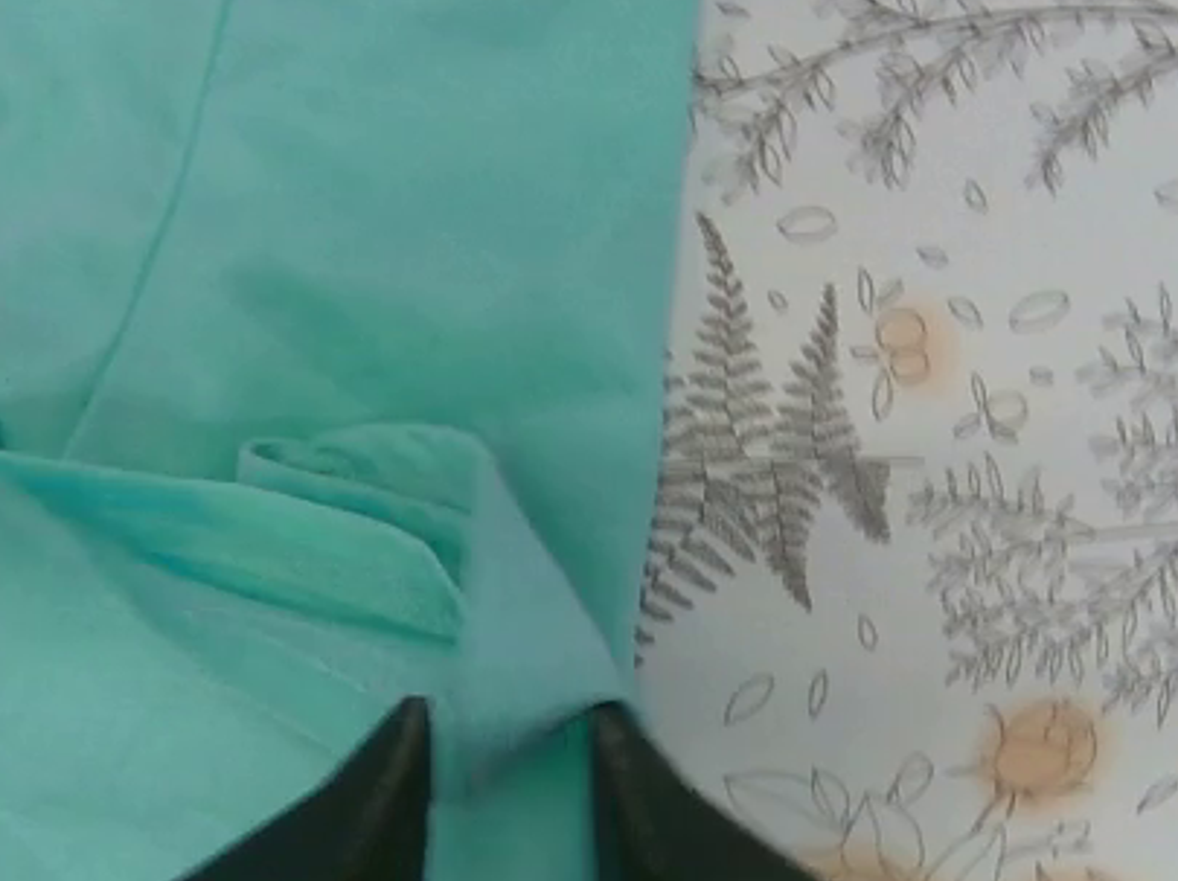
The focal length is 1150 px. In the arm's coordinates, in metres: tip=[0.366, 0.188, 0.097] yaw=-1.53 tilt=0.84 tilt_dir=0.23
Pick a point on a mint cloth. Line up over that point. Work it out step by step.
Mint cloth: pixel (173, 245)
Where the gripper would land: (581, 665)
Error right in the image: about -0.087 m
Error up in the image: about 0.082 m
Image right, in the arm's axes = (cos(yaw), sin(yaw)) = (cos(-1.53), sin(-1.53)) = (0.041, -0.999)
Image up, in the arm's axes = (-sin(yaw), cos(yaw)) = (0.999, 0.041)
Move = error right * image right + error up * image up = -0.087 * (0.041, -0.999) + 0.082 * (0.999, 0.041) = (0.078, 0.090) m
New position = tip + move = (0.366, 0.188) + (0.078, 0.090) = (0.444, 0.278) m
Length of the move = sqrt(0.078^2 + 0.090^2) = 0.119 m
Lined up already (within 0.02 m)? 0.119 >= 0.02, so no
